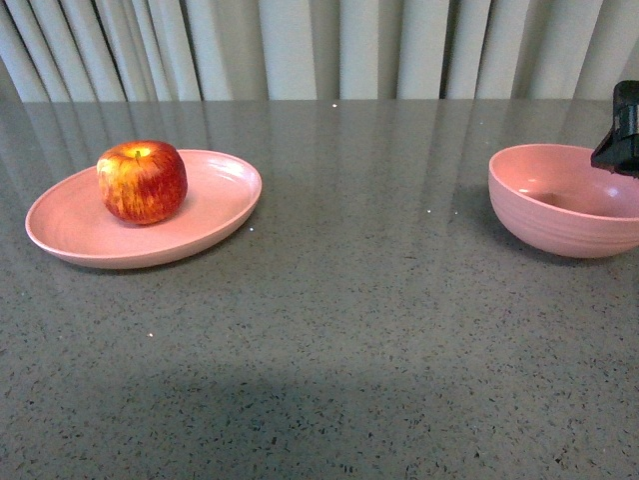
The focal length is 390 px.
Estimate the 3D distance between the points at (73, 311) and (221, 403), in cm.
13.7
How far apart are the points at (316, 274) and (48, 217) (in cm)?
25.0
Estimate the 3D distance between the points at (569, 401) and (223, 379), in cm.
19.2
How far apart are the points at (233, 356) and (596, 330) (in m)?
0.234
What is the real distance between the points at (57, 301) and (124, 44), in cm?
53.6
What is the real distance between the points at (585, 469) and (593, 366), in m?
0.069
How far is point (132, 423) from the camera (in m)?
0.202
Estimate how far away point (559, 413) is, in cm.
20.5
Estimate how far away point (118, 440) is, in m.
0.194
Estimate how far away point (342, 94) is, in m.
0.703
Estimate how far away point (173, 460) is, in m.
0.186
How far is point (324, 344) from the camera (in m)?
0.244
